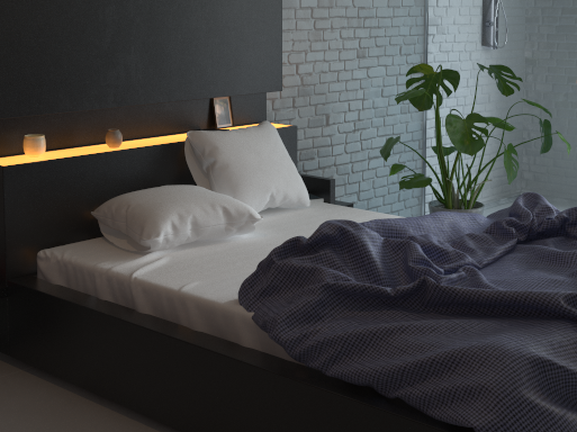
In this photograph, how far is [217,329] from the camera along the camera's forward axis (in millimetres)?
3205

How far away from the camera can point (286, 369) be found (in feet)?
9.61

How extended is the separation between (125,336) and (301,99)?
2.34 metres

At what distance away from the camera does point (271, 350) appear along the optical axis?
3053 mm

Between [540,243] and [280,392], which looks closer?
[280,392]

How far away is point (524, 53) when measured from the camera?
5.71 metres

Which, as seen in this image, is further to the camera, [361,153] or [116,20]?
[361,153]

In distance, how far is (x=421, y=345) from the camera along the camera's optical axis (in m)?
2.69

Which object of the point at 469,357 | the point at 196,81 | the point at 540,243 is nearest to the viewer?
the point at 469,357

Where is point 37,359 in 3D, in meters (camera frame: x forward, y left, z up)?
(3.76, 0.93, -0.53)

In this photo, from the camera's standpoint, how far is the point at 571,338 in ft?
8.69

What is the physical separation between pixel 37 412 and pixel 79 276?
1.65 feet

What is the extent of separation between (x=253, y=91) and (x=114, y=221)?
1190 mm

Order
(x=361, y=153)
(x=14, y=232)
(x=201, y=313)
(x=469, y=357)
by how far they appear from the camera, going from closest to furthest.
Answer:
(x=469, y=357) → (x=201, y=313) → (x=14, y=232) → (x=361, y=153)

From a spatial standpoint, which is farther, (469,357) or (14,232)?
(14,232)

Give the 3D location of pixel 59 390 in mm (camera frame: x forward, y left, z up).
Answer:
(3650, 823, -622)

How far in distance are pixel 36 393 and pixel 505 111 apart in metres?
3.36

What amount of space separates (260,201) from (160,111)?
2.17 feet

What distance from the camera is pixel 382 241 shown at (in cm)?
327

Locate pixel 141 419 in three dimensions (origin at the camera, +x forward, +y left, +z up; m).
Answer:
(3.42, 0.49, -0.67)

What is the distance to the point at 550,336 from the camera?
2.63 m

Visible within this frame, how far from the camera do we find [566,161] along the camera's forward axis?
5653 millimetres

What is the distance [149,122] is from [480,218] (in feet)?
5.23
